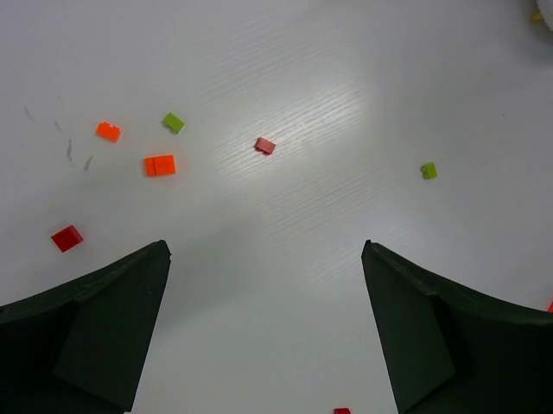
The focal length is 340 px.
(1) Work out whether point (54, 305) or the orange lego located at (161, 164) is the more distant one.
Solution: orange lego located at (161, 164)
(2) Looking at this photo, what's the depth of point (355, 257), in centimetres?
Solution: 35
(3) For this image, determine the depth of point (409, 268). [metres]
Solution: 0.11
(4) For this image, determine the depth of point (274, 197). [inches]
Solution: 13
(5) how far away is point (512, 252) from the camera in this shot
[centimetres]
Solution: 40
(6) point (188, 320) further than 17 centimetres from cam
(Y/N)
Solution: Y
